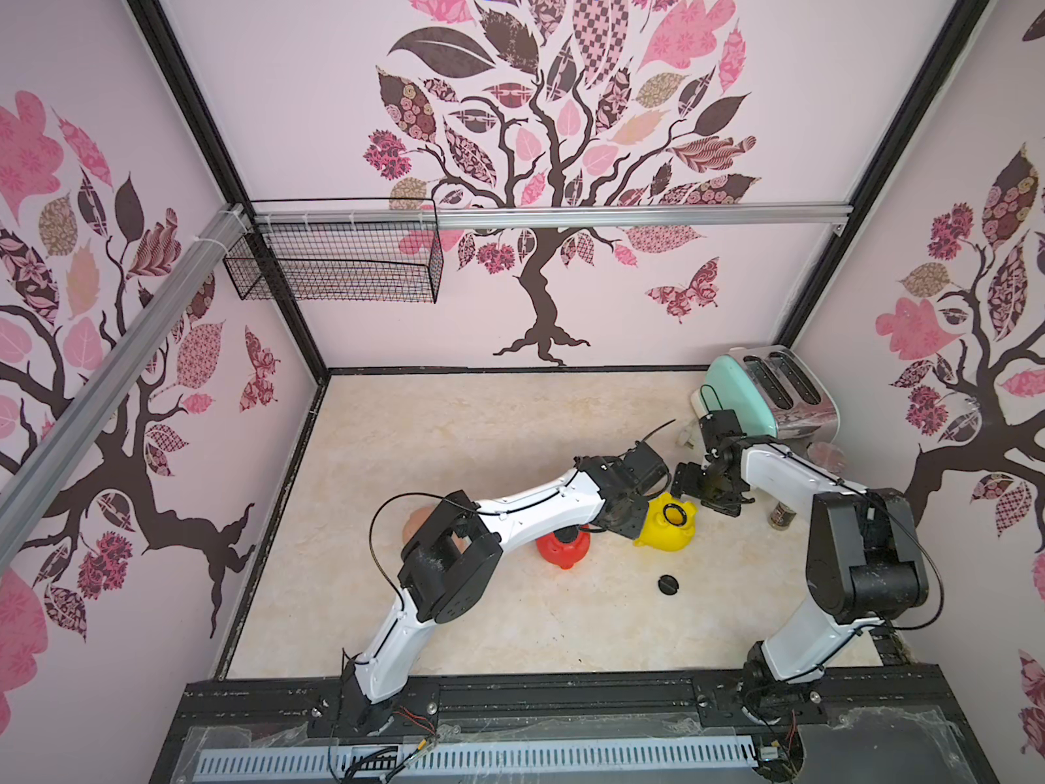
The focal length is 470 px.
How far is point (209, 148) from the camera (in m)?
0.813
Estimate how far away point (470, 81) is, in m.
0.782
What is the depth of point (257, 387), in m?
0.996
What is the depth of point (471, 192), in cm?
92.6
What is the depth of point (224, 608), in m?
0.864
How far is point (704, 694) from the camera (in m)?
0.757
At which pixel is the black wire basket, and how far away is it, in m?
(292, 251), 0.967 m
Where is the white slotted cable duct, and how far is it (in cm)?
(402, 759), 70.3 cm
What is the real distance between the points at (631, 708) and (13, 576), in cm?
82.9
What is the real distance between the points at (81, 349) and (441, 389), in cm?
70.0
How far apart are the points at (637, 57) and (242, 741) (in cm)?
123.5
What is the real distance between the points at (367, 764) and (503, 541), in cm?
49.7
